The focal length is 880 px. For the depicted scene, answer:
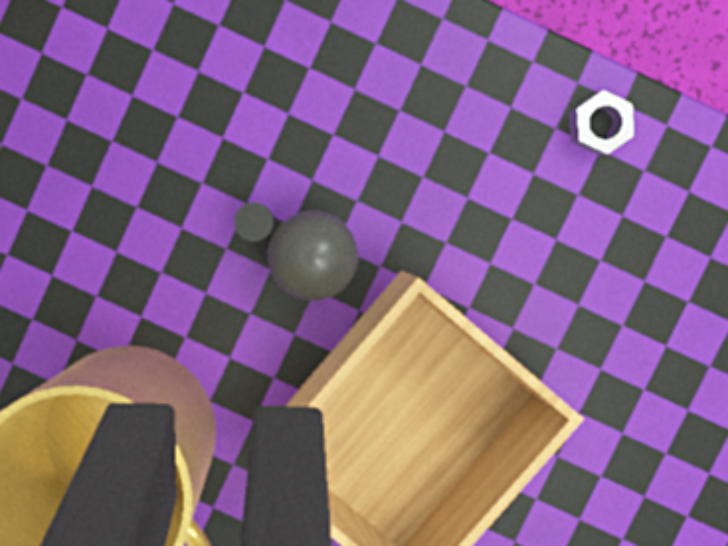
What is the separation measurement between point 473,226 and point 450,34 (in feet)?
0.312

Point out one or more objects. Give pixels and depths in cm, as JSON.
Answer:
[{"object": "mug", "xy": [48, 455], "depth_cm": 42.9}, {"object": "nut", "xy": [618, 117], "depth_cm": 44.2}, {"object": "bin", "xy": [426, 434], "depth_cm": 44.8}, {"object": "cap", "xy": [254, 222], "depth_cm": 41.4}, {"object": "ball", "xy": [313, 256], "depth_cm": 39.8}]

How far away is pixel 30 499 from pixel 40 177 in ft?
0.513

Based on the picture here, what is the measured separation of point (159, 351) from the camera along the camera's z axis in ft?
1.434

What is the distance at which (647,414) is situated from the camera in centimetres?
46.0

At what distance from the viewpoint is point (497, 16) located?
0.442 metres

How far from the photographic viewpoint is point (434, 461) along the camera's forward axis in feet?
1.473

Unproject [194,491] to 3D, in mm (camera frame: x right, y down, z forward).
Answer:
(-66, 86, 341)

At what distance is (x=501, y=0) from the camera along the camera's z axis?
1.178m

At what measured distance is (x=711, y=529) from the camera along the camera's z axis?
1.529ft

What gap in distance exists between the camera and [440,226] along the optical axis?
0.446 meters

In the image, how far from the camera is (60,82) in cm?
42.6

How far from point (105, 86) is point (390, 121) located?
0.466ft

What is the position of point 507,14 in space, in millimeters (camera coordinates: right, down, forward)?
(70, -126, 443)
